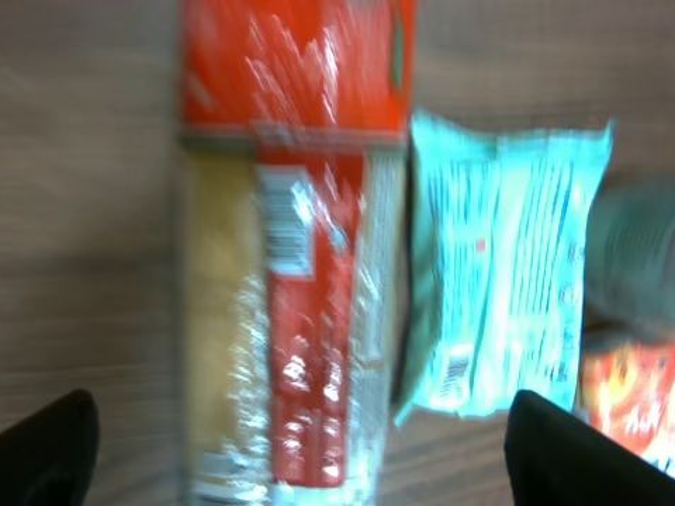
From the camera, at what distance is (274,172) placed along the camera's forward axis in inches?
6.16

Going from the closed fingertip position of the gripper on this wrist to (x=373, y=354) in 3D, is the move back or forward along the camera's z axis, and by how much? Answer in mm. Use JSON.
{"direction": "forward", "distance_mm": 77}

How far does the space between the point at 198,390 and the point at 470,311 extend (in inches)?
4.43

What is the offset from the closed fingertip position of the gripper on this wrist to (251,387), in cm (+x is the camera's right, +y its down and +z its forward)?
(-2.3, 1.7, 7.6)

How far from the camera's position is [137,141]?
6.71 inches

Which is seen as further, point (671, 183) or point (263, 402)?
point (671, 183)

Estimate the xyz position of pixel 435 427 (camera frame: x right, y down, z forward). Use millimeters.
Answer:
(47, 85, 225)

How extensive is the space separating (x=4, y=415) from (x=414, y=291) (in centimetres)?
18.0

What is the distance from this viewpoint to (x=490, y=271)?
186mm

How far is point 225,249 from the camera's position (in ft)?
0.532

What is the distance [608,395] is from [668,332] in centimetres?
4.9

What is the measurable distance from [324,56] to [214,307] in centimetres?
9.8

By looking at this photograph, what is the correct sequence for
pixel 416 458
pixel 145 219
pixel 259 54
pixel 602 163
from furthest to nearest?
pixel 416 458 → pixel 602 163 → pixel 145 219 → pixel 259 54

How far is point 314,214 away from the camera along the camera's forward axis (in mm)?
159

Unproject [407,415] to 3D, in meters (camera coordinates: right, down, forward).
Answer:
(0.032, 0.077, 0.220)

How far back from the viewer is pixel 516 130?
202mm

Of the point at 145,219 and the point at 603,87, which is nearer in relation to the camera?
the point at 145,219

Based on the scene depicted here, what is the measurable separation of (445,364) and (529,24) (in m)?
0.144

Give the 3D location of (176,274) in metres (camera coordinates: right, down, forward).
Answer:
(-0.067, 0.009, 0.184)

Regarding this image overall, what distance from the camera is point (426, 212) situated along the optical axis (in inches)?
7.15

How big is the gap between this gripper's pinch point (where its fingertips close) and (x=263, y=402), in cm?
8.3

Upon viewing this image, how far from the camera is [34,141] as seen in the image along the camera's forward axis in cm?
16.2

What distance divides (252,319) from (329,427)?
2.04 inches

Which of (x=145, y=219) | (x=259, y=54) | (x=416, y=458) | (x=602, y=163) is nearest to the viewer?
(x=259, y=54)

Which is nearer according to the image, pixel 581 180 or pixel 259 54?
pixel 259 54

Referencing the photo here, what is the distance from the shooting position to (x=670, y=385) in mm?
222

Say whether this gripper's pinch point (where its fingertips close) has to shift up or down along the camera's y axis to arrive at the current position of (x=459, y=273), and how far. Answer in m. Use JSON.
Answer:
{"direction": "up", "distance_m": 0.026}
